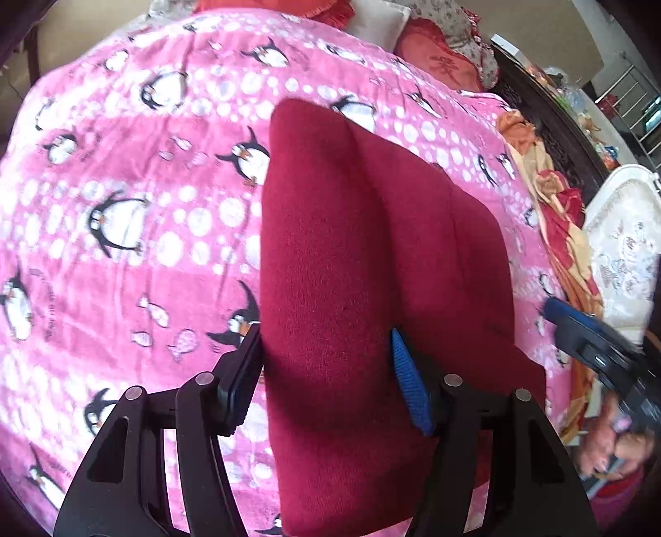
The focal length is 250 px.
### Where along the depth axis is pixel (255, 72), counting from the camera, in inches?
7.2 in.

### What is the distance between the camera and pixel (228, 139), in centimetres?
18.3 cm from the camera.

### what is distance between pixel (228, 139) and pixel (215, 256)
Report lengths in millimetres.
Around 106 mm, point to point.

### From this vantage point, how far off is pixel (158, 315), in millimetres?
I'd say 127 mm.

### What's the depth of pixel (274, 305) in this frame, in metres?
Depth: 0.104 m.

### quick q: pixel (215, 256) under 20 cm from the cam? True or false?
true

